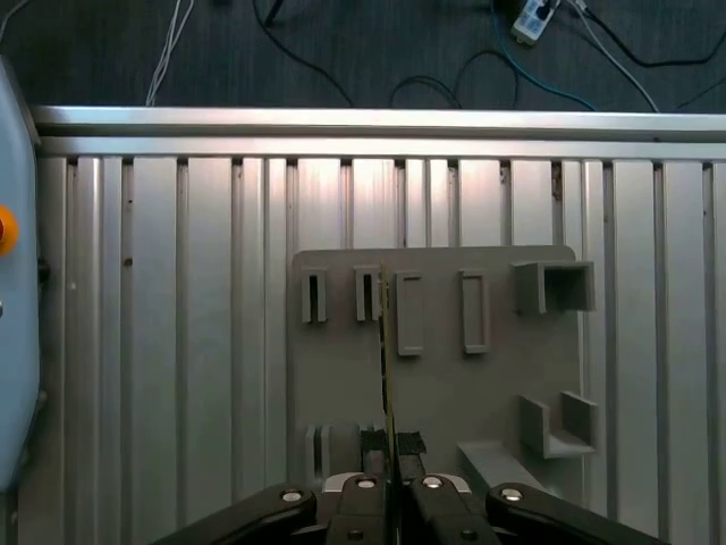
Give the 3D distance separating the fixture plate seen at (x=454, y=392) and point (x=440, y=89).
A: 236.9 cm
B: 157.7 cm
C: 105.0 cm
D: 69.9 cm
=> C: 105.0 cm
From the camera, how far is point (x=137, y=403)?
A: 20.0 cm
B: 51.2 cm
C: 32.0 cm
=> C: 32.0 cm
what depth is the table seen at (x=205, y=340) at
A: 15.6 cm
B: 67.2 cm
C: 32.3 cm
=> C: 32.3 cm
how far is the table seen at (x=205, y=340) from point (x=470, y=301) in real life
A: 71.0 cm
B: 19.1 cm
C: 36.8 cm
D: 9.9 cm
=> B: 19.1 cm
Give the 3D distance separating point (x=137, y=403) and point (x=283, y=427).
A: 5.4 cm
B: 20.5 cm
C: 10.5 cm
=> C: 10.5 cm
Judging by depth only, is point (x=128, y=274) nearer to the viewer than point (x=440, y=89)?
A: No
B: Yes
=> B: Yes
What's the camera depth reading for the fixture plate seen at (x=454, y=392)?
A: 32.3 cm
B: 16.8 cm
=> A: 32.3 cm
